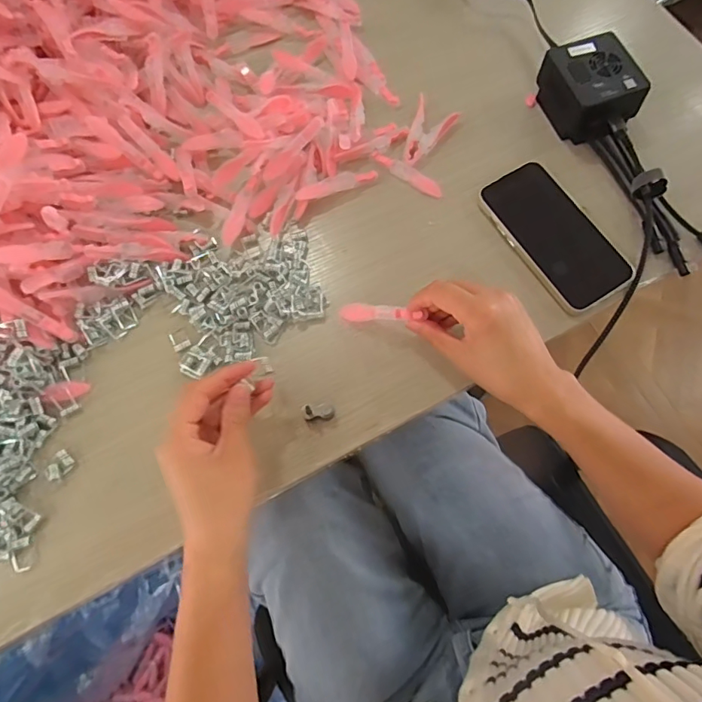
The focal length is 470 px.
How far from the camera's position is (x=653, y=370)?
3.619 feet

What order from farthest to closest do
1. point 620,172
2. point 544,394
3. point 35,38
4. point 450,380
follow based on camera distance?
point 35,38 > point 620,172 > point 450,380 > point 544,394

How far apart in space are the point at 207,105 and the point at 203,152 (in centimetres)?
5.3

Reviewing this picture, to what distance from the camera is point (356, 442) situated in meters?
0.38

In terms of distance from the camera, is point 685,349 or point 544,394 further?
point 685,349

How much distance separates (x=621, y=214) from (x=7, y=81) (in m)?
0.55

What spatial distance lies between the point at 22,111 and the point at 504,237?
1.431 feet

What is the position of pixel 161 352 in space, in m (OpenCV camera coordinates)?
(-0.153, 0.001, 0.412)

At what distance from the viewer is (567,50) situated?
41.8 centimetres

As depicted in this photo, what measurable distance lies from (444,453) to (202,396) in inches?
8.31

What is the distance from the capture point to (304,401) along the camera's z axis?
0.39 m

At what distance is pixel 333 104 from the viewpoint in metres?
0.45

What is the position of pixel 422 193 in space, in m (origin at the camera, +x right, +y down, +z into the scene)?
(0.068, -0.147, 0.433)

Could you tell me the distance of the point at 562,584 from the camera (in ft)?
1.42

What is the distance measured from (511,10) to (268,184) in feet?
1.07

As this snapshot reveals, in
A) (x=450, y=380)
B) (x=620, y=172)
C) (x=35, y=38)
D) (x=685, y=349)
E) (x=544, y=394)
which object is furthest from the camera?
(x=685, y=349)

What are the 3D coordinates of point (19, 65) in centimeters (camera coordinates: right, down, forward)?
(-28.2, -24.7, 44.2)

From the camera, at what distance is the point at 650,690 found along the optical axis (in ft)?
0.71

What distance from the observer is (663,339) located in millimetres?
1116

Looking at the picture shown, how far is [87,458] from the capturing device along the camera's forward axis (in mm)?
391

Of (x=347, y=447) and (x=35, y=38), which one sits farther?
(x=35, y=38)

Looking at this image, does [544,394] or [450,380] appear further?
[450,380]

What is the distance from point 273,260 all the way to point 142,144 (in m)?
0.17
